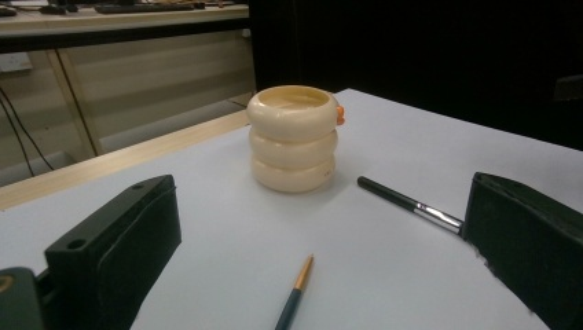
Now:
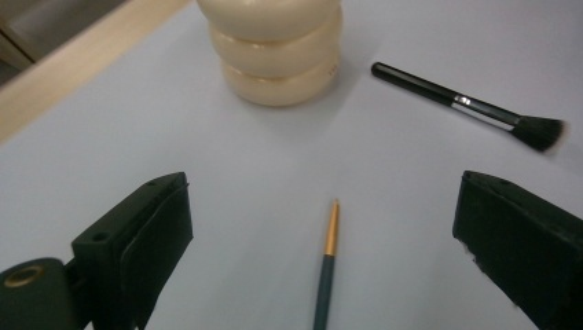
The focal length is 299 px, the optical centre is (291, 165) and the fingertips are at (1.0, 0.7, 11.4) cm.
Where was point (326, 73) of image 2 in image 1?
[322, 174]
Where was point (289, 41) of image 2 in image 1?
[299, 144]
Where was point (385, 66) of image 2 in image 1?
[367, 180]
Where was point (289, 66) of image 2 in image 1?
[296, 161]
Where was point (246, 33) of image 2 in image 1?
[272, 134]
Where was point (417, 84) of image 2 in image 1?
[390, 194]
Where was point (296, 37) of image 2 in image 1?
[304, 142]
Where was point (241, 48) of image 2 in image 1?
[268, 146]
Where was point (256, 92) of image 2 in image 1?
[270, 178]
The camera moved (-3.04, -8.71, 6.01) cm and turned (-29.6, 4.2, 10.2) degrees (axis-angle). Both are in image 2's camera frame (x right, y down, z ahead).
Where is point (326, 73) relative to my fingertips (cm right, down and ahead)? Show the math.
Match in image 1: (322, 174)
Lens distortion: small
Corrected for the turn = (322, 174) rotated by (29.6, -4.2, -10.2) degrees = (288, 3)
Disparity in y = 3 - 73 = -70 px
Pixels from centre = 3 - 165 = -162 px
Depth = (focal length * move down - pixels from centre * move ahead) / disparity = (299 * (-8.71) - (-162) * 6.01) / (-70) = (-2604.29 - (-973.62)) / (-70) = -1630.67 / (-70) = 23.3 cm
Right of the camera = (x - centre x) * depth / focal length = (326 - 291) * 23.3 / 299 = 2.7 cm
Down from the camera = (y - centre y) * depth / focal length = (73 - 165) * 23.3 / 299 = -7.2 cm
Offset = (right, down, depth) - fingertips = (2.7, -7.2, 23.3) - (1.0, 0.7, 11.4) = (1.7, -7.9, 11.9) cm
Between the fingers? no
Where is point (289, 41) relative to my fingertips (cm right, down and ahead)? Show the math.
Match in image 1: (299, 144)
Lens distortion: small
Corrected for the turn = (299, 144) rotated by (29.6, -4.2, -10.2) degrees = (256, -32)
Disparity in y = -32 - 41 = -73 px
Pixels from centre = -32 - 165 = -197 px
Depth = (focal length * move down - pixels from centre * move ahead) / disparity = (299 * (-8.71) - (-197) * 6.01) / (-73) = (-2604.29 - (-1183.97)) / (-73) = -1420.32 / (-73) = 19.5 cm
Right of the camera = (x - centre x) * depth / focal length = (289 - 291) * 19.5 / 299 = -0.1 cm
Down from the camera = (y - centre y) * depth / focal length = (41 - 165) * 19.5 / 299 = -8.1 cm
Offset = (right, down, depth) - fingertips = (-0.1, -8.1, 19.5) - (1.0, 0.7, 11.4) = (-1.1, -8.8, 8.1) cm
Between the fingers? no
